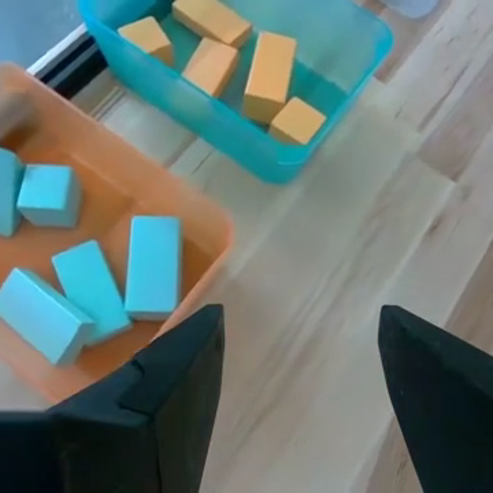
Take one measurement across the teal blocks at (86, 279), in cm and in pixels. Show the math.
Real size ~ 6.1 cm
Edge pixels: (72, 246), (110, 334)
Size in the image = sqrt((110 - 72)**2 + (334 - 246)**2) = 96 px
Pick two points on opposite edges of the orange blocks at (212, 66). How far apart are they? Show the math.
Real size ~ 3.3 cm
Edge pixels: (193, 55), (229, 76)
Size in the image = sqrt((229 - 193)**2 + (76 - 55)**2) = 42 px
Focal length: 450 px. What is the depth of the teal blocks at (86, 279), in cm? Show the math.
Distance = focal length * real size / size in the image = 450 * 6.1 / 96 = 28.6 cm
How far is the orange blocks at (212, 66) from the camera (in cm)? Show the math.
Distance = focal length * real size / size in the image = 450 * 3.3 / 42 = 35.4 cm
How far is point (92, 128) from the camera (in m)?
0.264
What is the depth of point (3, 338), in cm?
23.9
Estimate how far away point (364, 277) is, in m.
0.309
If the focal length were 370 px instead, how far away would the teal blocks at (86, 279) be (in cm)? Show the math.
Distance = focal length * real size / size in the image = 370 * 6.1 / 96 = 23.5 cm
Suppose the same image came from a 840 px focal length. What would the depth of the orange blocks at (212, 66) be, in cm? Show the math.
Distance = focal length * real size / size in the image = 840 * 3.3 / 42 = 66.0 cm
